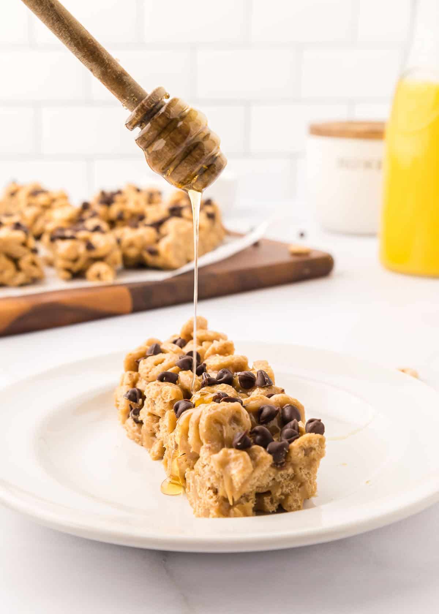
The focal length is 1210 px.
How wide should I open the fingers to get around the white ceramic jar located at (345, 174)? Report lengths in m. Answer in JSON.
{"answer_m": 0.09}
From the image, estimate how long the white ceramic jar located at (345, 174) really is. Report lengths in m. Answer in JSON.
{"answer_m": 0.14}
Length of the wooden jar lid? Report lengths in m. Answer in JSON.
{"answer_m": 0.09}
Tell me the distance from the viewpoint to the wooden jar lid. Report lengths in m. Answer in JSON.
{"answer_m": 1.49}
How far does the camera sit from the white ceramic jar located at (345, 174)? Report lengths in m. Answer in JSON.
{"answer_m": 1.50}
